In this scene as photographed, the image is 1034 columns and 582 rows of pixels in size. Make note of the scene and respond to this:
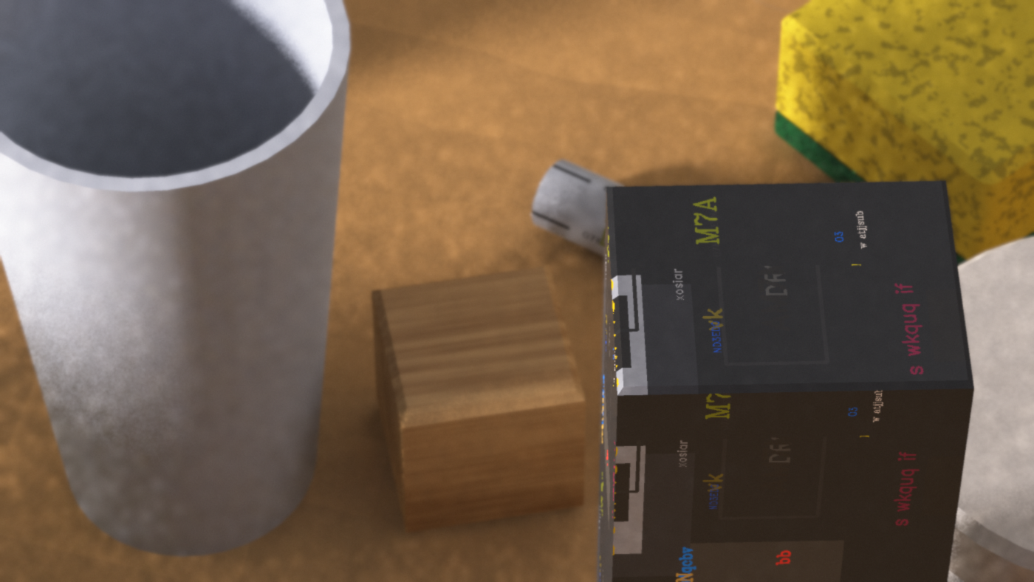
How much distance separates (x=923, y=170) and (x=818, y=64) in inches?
1.20

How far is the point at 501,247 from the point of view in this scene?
2.462 feet

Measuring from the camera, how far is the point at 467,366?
686 mm

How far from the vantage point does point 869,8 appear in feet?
2.455

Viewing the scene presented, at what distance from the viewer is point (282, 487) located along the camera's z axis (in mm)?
695

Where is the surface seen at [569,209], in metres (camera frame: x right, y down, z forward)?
(0.010, -0.016, 0.741)

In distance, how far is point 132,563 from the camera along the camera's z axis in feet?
2.291

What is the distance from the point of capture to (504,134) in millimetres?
771

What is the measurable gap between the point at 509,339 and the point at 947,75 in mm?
109

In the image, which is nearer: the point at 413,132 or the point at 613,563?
the point at 613,563

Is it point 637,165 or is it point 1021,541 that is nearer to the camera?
point 1021,541

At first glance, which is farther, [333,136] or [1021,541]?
[333,136]

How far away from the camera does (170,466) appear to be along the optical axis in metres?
0.675

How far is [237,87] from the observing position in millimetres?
676

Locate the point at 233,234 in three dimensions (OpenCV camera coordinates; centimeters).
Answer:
(-4.7, -0.9, 62.6)

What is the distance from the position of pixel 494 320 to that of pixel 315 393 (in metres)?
0.035

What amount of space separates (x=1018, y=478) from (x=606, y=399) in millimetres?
90
